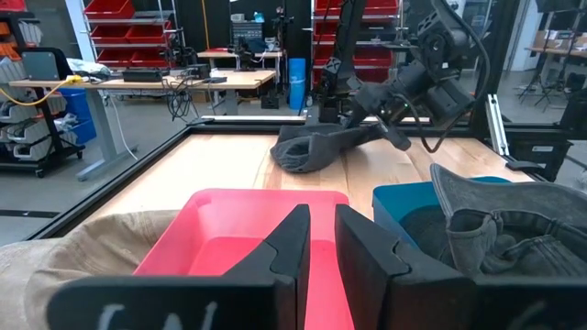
From this vantage point, how far off is pixel (x=404, y=89)? -> 0.526 m.
How far away from the viewer does pixel (x=215, y=22) sit? -> 4.743 m.
Which lies at the greater depth: pixel (x=260, y=258) or pixel (x=496, y=126)? -> Pixel (x=496, y=126).
Is pixel (x=233, y=212) or pixel (x=328, y=115) the nearer one? -> Pixel (x=233, y=212).
